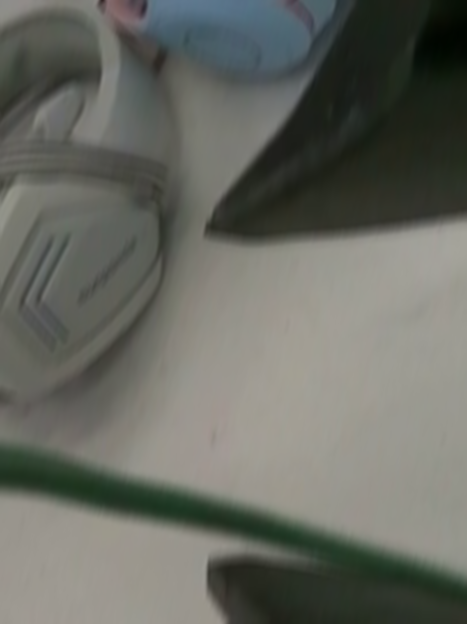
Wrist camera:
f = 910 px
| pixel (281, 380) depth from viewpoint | 0.379 m |
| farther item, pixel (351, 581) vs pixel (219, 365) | Pixel (219, 365) |
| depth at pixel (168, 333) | 0.422 m |
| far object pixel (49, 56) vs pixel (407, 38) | Pixel (49, 56) |
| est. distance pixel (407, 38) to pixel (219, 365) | 0.328 m |
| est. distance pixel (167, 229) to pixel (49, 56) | 0.114 m |
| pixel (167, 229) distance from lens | 0.435 m |
